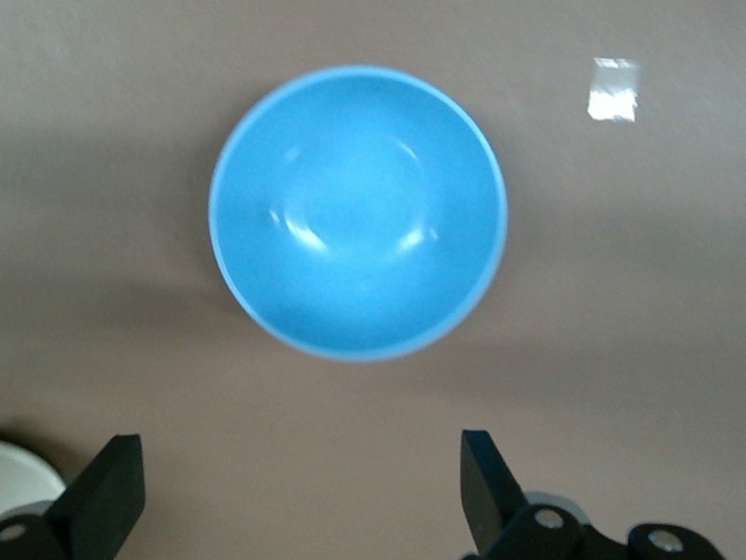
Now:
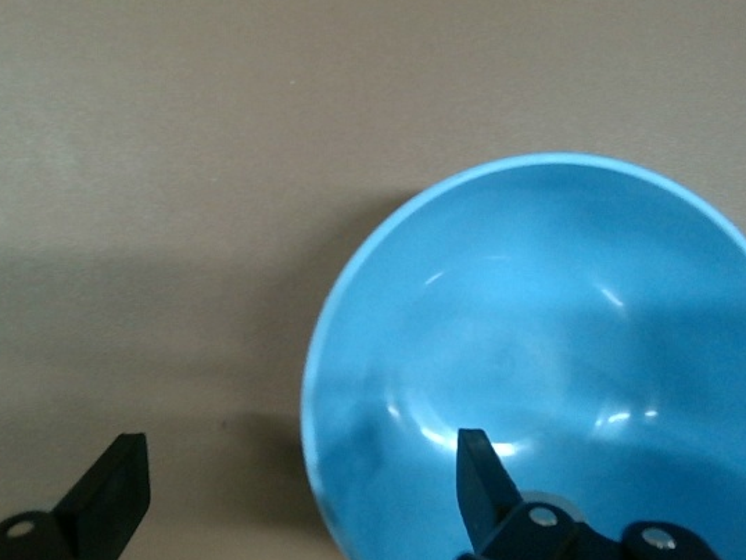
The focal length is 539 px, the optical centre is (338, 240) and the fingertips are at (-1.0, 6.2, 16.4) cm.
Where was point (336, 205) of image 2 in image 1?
[244, 91]
